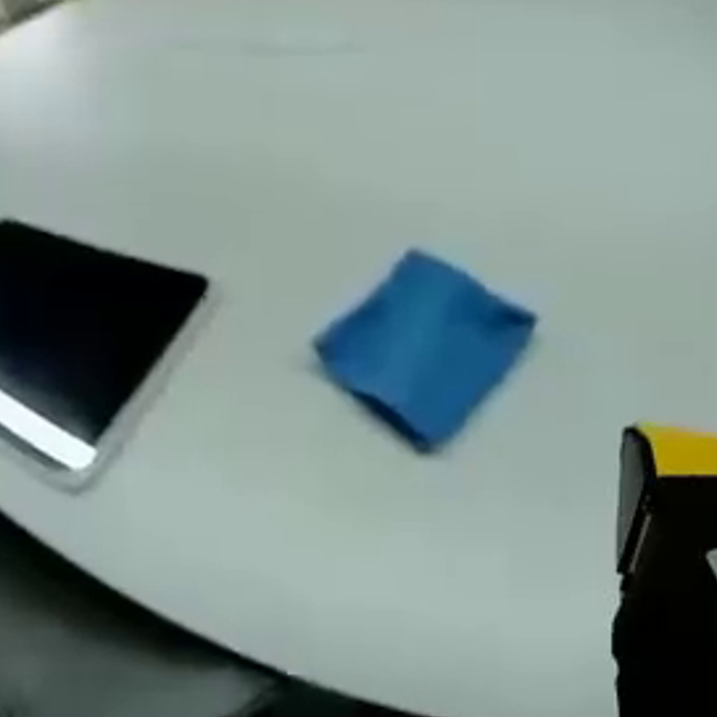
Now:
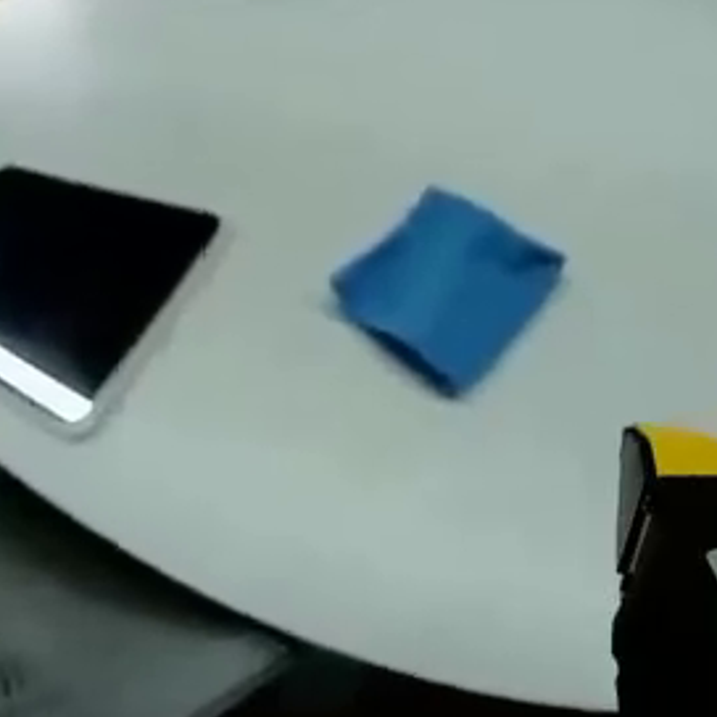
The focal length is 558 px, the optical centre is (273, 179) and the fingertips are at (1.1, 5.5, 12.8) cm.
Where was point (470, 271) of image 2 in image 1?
[447, 332]
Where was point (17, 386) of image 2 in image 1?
[19, 434]
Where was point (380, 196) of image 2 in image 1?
[363, 253]
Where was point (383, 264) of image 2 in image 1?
[365, 327]
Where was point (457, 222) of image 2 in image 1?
[436, 284]
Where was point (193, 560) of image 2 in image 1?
[187, 602]
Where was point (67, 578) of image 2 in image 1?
[68, 621]
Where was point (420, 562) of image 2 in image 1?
[401, 607]
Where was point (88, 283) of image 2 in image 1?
[84, 338]
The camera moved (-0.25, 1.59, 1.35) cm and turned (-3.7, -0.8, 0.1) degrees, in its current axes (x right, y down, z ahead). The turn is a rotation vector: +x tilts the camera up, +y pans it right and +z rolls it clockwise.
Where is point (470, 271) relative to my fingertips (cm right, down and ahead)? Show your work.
Match in image 1: (447, 332)
Lens distortion: too large to triangulate
Depth by eye ≈ 26.6 cm
Right of the camera ≈ 9.9 cm
Down from the camera ≈ 4.6 cm
From the fingertips = (right, down, depth) - fingertips = (9.9, 4.6, 26.6) - (1.1, 5.5, 12.8) = (8.8, -0.9, 13.8) cm
If I closed now, would that point be between the fingertips? no
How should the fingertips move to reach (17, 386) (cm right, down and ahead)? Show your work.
Match in image 1: (19, 434)
Lens distortion: too large to triangulate
Depth by eye ≈ 25.2 cm
Right of the camera ≈ -13.3 cm
Down from the camera ≈ 10.7 cm
From the fingertips = (right, down, depth) - fingertips = (-13.3, 10.7, 25.2) - (1.1, 5.5, 12.8) = (-14.4, 5.2, 12.4) cm
If I closed now, would that point be between the fingertips? no
